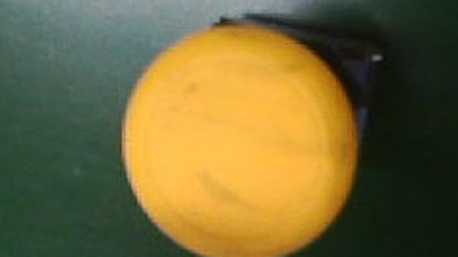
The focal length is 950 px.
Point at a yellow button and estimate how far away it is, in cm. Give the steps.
Pixel: (240, 138)
Endpoints: (124, 142), (356, 142)
Apparent size = 356 − 124 = 232 px
Actual size ≈ 3.6 cm
Depth = focal length × actual size ÷ apparent size = 950 × 3.6 ÷ 232 = 14.7 cm
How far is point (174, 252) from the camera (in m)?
0.232
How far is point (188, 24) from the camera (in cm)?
22.5
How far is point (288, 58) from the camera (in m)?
0.143
